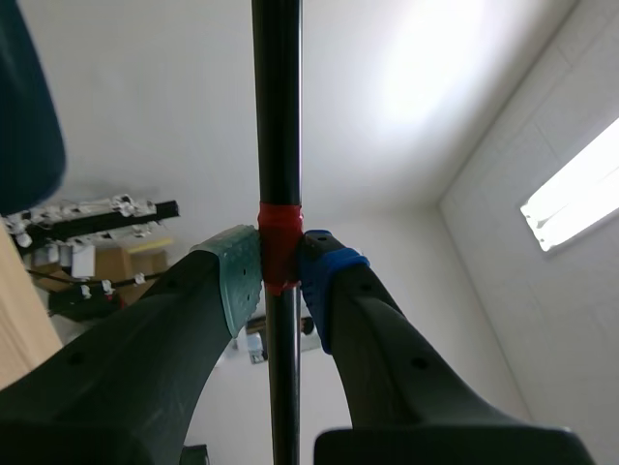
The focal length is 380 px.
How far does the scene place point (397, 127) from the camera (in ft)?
6.396

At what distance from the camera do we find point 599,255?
1.662 meters

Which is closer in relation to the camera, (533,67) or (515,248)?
(533,67)

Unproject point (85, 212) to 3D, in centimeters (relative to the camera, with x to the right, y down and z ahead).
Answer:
(-105.6, -8.1, 172.0)

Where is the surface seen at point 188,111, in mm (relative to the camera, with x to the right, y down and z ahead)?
(-498, -461, 1469)

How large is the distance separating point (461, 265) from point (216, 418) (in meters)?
1.967

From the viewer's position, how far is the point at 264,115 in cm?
10.7

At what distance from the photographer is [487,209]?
237.3cm

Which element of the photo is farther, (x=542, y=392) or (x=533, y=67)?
(x=542, y=392)

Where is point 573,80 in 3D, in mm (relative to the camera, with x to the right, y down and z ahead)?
(1105, -642, 1603)

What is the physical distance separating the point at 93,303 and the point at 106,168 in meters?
0.809

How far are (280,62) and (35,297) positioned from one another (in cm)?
64.0

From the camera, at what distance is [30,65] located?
0.540 metres

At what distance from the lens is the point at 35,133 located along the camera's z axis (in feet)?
1.788

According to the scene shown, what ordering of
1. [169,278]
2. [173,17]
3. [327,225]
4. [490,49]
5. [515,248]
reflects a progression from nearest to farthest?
[169,278] → [173,17] → [490,49] → [515,248] → [327,225]

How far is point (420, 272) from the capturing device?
8.992 feet

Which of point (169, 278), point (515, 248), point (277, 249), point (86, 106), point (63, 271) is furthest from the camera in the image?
point (515, 248)

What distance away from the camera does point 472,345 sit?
100.19 inches

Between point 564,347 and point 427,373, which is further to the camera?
point 564,347

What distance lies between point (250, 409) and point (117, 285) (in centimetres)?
112.0

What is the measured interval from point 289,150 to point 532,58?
6.799 feet

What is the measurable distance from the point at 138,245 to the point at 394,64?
1734 mm

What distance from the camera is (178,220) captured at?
215.2cm
